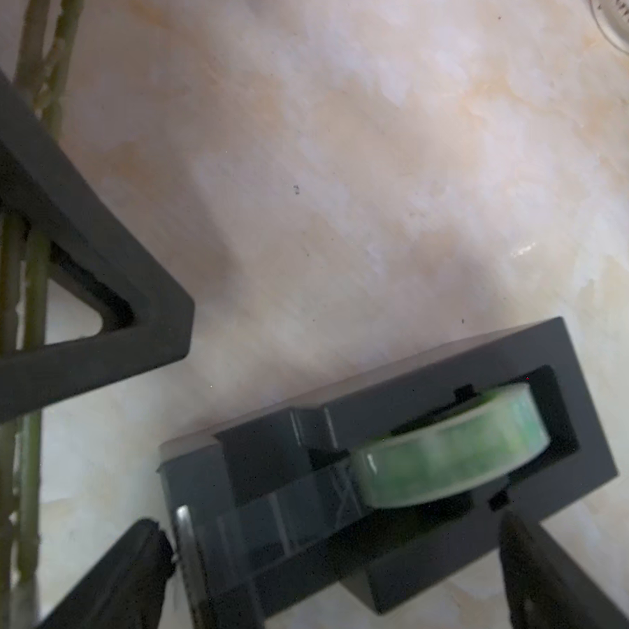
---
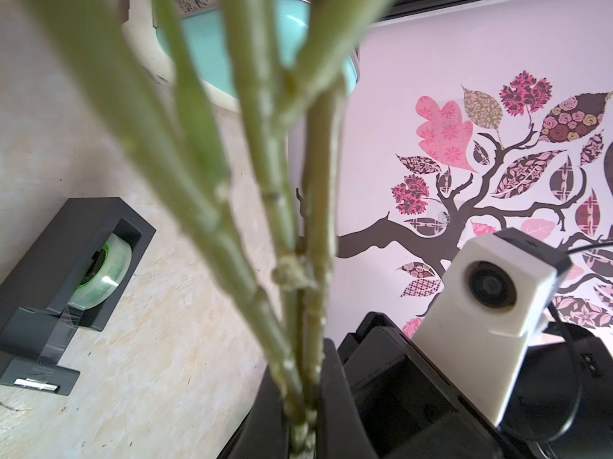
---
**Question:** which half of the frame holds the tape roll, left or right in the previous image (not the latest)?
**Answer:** Right.

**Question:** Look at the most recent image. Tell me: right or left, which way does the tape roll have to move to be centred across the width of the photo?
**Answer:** Right.

